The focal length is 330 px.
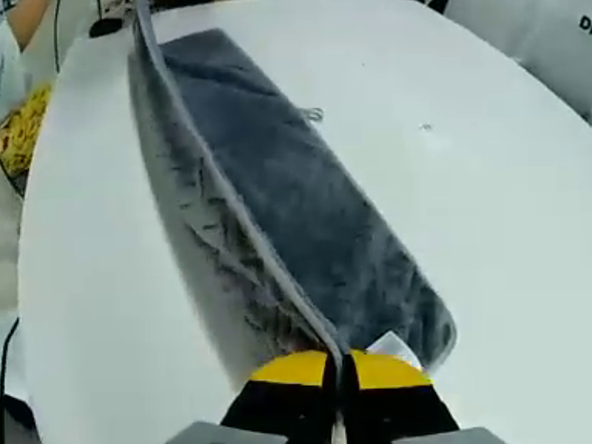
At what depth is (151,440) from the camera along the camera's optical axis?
0.209m

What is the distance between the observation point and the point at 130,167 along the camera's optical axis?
15.01 inches

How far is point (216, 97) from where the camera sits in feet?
1.476

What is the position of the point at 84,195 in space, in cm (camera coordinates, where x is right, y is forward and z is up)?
(-27.2, 35.0, 2.8)

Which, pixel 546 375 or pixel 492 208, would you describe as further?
pixel 492 208

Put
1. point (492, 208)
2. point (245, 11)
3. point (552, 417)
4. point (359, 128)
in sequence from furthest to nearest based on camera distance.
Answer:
point (245, 11), point (359, 128), point (492, 208), point (552, 417)

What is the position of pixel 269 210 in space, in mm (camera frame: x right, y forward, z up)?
(-29, 343, 12)

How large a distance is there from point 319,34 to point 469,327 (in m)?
0.665

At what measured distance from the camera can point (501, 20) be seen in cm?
172.8

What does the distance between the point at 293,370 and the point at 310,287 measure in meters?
0.200

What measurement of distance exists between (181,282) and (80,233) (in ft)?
0.484

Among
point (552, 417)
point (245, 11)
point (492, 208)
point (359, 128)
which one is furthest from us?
point (245, 11)

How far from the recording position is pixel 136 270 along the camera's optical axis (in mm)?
302

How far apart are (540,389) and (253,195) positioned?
380 millimetres

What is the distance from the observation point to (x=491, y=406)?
231 millimetres

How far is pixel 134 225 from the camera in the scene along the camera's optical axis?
0.332 metres

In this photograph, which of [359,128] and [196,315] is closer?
[196,315]

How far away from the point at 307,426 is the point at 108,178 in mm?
400

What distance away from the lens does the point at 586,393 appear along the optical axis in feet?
0.717

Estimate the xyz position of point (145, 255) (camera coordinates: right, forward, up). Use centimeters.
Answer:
(-15.7, 31.3, -3.6)

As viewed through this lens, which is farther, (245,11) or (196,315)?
(245,11)

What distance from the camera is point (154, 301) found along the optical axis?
28.5cm

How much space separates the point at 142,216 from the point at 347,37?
1.962ft
